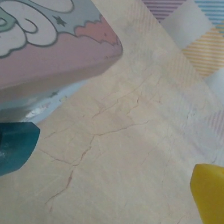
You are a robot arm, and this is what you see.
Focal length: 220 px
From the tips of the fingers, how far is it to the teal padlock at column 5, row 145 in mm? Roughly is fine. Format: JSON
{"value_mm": 34}
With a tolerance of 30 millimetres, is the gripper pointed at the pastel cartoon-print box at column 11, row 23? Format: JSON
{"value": false}
